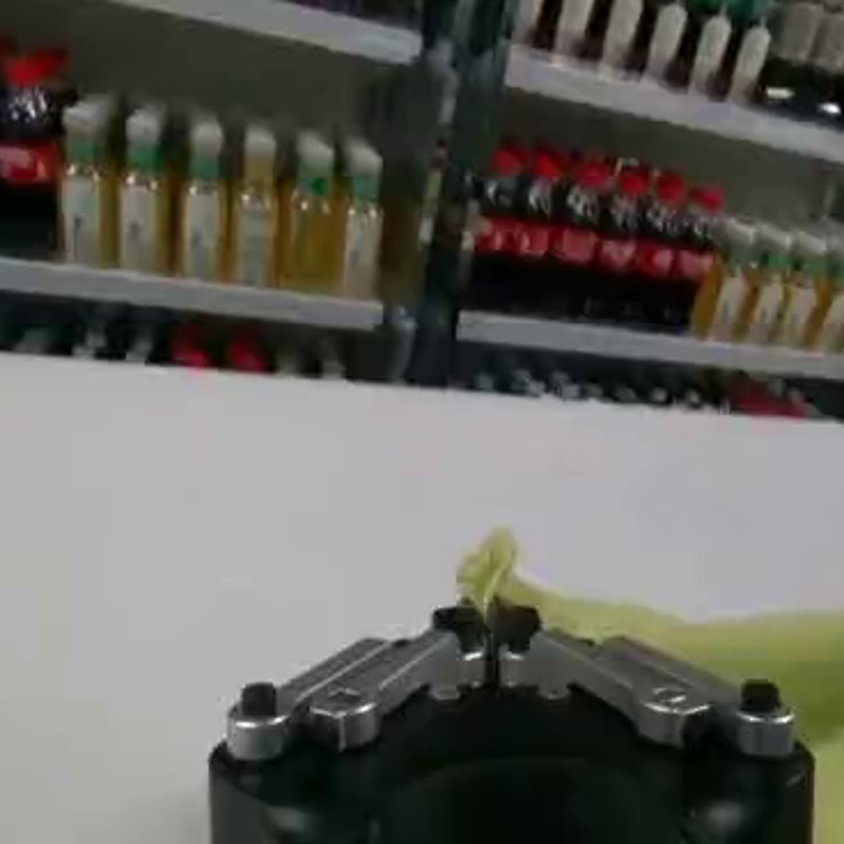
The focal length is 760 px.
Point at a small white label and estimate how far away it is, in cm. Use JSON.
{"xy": [79, 189], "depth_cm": 95.3}
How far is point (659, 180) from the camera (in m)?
1.196
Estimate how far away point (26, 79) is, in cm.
91.4
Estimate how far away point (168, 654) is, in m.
0.292
